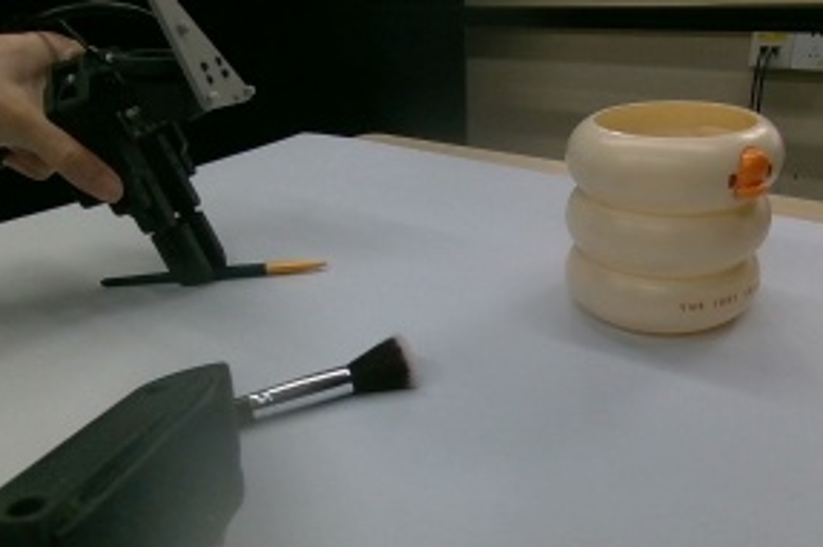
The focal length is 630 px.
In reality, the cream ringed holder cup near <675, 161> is 97 mm wide.
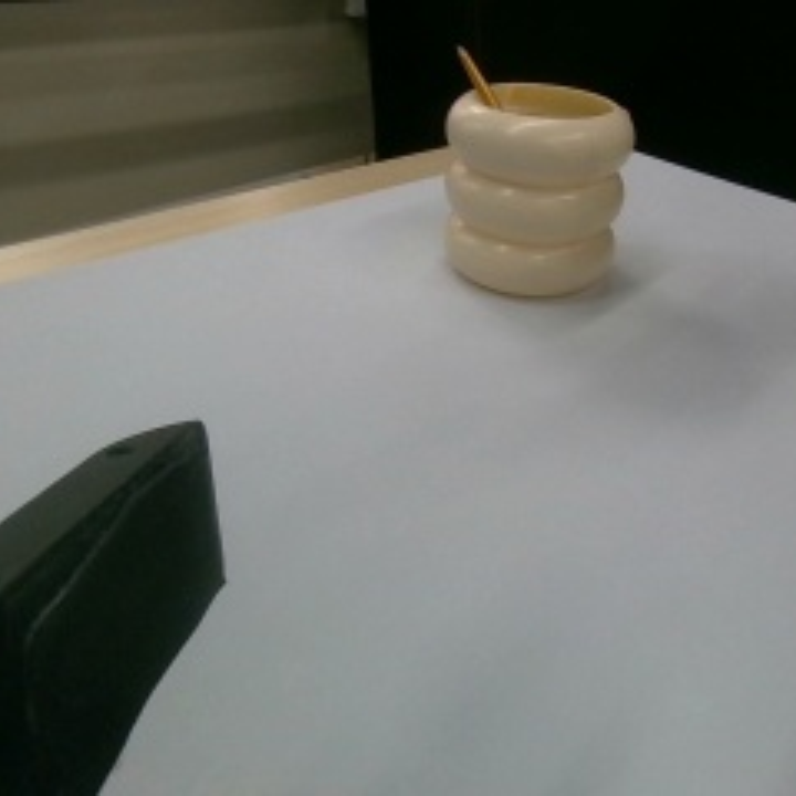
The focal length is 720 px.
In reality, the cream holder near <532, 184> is 97 mm wide.
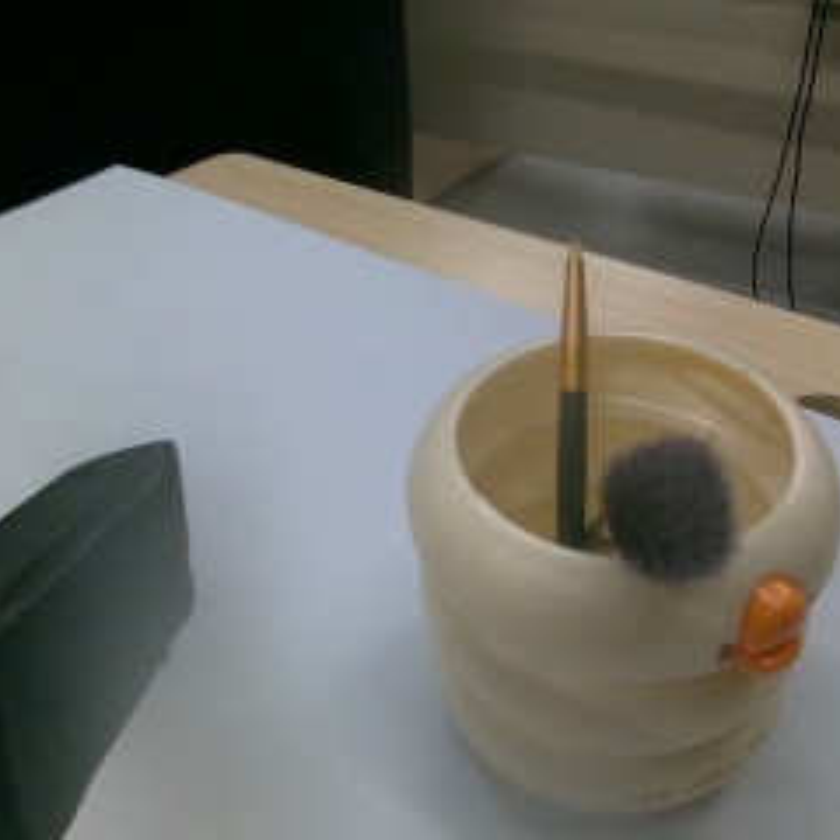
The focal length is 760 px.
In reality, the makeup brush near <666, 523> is 21 mm wide.
